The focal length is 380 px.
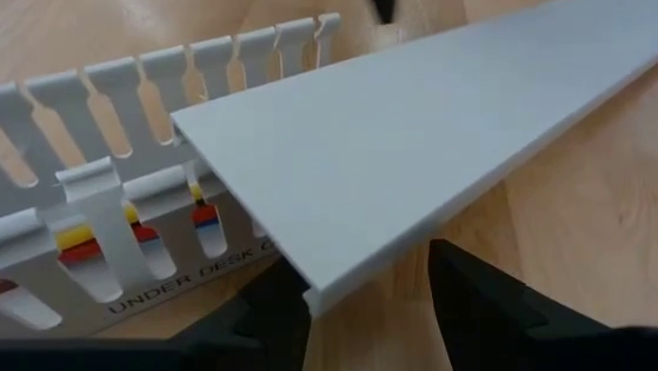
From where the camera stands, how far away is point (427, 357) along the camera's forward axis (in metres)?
0.107

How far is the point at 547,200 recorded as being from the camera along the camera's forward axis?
0.480 ft

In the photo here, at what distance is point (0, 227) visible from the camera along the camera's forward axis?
2.88 inches

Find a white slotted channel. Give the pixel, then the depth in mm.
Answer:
(130, 98), 120 mm

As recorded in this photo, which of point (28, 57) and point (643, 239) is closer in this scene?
point (643, 239)

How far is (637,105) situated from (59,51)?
0.291 metres

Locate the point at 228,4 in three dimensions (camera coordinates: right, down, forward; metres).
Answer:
(-0.060, -0.108, 0.230)

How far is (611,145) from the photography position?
0.170 metres

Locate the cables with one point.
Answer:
(82, 239)

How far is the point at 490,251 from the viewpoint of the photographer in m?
0.130

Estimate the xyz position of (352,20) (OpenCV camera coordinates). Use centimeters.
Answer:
(1.4, -9.7, 22.6)

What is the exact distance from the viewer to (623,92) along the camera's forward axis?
0.647 ft

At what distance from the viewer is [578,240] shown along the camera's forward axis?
13.5cm

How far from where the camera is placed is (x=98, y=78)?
0.367 ft

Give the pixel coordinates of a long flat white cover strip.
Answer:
(424,110)

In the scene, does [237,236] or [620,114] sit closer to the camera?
[237,236]

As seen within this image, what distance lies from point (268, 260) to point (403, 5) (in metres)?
0.194

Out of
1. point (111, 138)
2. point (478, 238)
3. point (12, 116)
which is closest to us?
point (12, 116)

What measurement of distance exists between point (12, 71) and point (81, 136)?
99 mm

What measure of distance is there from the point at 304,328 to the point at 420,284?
4.9 cm
